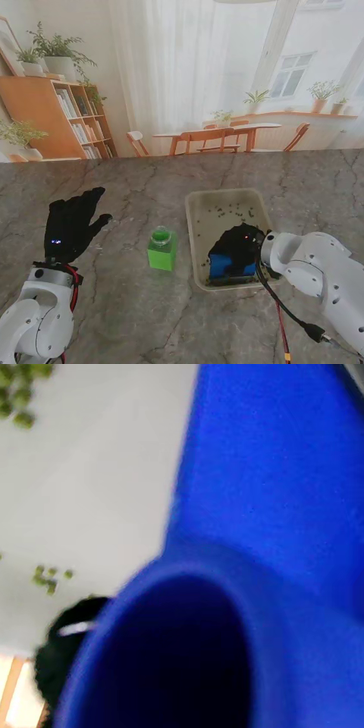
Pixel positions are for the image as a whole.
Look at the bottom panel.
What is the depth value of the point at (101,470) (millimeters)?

around 148 millimeters

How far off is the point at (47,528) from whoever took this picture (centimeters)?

around 19.4 centimeters

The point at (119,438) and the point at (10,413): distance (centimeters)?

around 3.5 centimeters

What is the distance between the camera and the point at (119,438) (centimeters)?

around 13.1 centimeters

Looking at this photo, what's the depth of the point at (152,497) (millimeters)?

around 157 millimeters

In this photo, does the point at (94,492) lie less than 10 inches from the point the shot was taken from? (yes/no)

yes

